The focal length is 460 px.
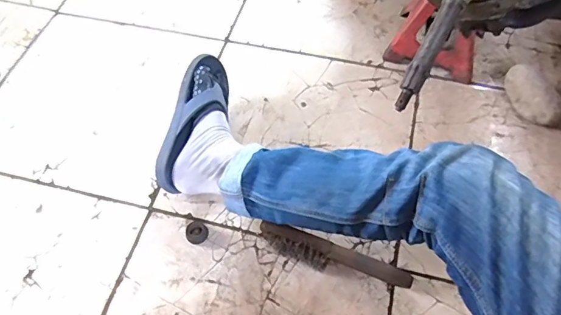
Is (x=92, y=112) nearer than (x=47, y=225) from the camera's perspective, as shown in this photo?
No

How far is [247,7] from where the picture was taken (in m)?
1.029

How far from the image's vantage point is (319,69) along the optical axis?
92.5 cm

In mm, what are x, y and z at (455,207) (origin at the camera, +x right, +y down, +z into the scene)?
(188, 53, 496)

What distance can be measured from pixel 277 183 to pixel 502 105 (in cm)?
50.5

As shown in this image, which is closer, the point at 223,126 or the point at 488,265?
the point at 488,265

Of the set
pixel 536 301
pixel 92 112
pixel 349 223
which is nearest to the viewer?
pixel 536 301

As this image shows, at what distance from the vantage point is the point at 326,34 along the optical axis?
3.208ft

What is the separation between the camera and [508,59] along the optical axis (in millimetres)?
934

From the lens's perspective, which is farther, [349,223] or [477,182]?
[349,223]

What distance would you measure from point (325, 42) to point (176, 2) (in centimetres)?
34.8

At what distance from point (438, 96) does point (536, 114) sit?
17.1 centimetres

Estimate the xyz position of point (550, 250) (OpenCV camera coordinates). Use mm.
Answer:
(253, 88, 434)

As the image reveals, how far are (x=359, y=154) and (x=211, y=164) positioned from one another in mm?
234

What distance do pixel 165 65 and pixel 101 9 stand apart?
23.1cm

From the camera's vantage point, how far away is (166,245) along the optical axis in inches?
28.91

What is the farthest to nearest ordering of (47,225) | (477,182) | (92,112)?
(92,112) → (47,225) → (477,182)

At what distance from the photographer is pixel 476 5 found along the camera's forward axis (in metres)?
0.627

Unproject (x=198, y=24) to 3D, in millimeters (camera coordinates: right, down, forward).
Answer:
(-177, -286, 991)

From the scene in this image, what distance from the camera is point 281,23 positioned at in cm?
99.3

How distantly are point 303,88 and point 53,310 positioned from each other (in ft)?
1.857

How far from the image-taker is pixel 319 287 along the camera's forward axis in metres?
0.693

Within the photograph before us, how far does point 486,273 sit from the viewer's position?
461mm
